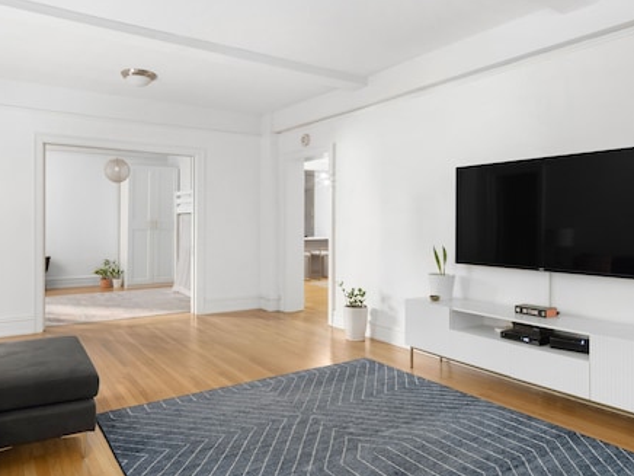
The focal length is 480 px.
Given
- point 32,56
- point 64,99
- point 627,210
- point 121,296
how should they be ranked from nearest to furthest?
point 627,210
point 32,56
point 64,99
point 121,296

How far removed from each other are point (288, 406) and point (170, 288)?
235 inches

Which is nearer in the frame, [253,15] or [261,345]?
[253,15]

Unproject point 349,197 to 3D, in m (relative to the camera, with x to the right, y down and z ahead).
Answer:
(0.35, -0.45, 5.41)

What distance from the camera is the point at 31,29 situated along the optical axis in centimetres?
353

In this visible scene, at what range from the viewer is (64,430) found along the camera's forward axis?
7.85 ft

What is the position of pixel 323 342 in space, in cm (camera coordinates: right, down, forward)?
(5, 106, 492)

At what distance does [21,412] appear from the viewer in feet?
7.47

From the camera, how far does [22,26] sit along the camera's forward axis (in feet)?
11.4

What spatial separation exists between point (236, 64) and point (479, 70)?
2.05 metres

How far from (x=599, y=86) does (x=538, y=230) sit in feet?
3.37

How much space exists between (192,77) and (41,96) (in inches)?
68.0

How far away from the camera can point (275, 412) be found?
3046 millimetres

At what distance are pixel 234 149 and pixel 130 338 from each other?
114 inches

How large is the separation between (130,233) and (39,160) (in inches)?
146

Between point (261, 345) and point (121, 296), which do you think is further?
point (121, 296)

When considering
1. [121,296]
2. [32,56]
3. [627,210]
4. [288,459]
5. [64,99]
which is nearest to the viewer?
[288,459]

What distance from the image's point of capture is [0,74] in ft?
15.1

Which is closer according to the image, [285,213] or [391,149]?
[391,149]

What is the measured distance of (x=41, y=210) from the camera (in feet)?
16.4

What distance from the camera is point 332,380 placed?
3706 millimetres

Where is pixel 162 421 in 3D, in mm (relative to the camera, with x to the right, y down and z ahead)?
(-947, 1117, 2857)

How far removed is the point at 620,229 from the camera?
3201 mm
